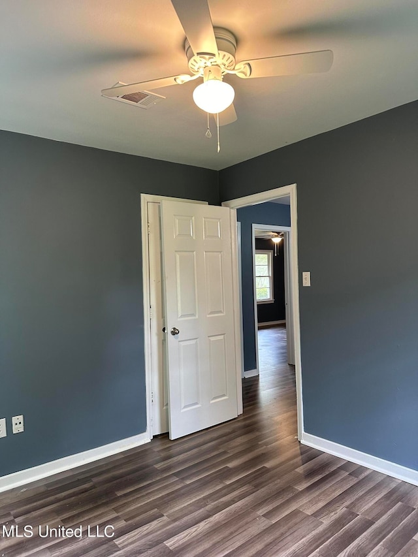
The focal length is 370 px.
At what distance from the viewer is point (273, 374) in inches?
203

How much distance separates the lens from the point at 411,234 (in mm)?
2373

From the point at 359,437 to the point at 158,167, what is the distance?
2.75 metres

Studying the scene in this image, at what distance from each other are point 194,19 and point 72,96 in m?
1.18

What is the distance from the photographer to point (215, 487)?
243 centimetres

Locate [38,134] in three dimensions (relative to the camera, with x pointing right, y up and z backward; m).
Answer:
(-1.23, 1.04, -2.64)

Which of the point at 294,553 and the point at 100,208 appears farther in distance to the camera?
the point at 100,208

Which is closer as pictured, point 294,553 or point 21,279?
point 294,553

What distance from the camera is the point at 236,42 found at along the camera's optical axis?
166cm

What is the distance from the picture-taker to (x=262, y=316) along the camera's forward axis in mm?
10039

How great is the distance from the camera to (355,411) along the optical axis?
2680 millimetres

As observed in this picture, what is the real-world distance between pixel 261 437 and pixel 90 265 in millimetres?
2044

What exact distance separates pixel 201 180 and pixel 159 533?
9.52 feet

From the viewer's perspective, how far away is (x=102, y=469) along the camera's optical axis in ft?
8.95

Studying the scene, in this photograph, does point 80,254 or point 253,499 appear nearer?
point 253,499

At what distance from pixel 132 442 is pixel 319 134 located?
9.64ft

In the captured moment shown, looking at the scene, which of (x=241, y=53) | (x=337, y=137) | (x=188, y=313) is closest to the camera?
(x=241, y=53)

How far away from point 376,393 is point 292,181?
1.77 m

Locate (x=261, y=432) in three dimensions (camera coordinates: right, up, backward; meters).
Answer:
(0.47, -1.37, -3.24)

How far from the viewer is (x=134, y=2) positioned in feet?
4.60

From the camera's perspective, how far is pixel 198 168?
3.62m

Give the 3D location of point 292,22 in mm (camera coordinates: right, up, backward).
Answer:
(354, 1088, -1552)

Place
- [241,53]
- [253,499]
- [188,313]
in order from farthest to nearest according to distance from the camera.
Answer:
[188,313], [253,499], [241,53]
